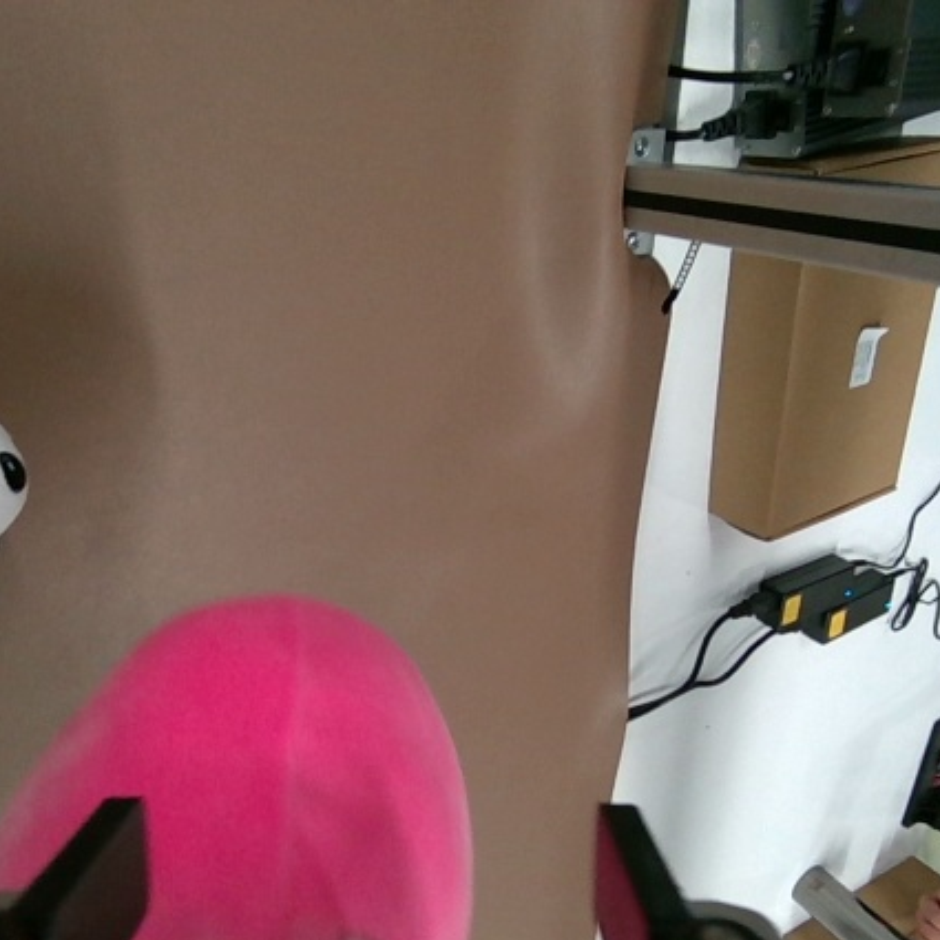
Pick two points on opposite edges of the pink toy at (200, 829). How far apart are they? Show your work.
True span ≈ 11.1 cm
Opposite edges: (1, 829), (467, 829)
Span in the image = 467 − 1 = 466 px
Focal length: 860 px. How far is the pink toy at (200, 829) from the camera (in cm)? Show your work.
Distance = focal length × true span / span in the image = 860 × 11.1 / 466 = 20.5 cm
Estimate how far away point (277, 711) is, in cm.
20.0
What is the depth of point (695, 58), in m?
0.573
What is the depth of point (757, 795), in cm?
103.5
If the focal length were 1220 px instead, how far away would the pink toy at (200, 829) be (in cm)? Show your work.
Distance = focal length × true span / span in the image = 1220 × 11.1 / 466 = 29.1 cm
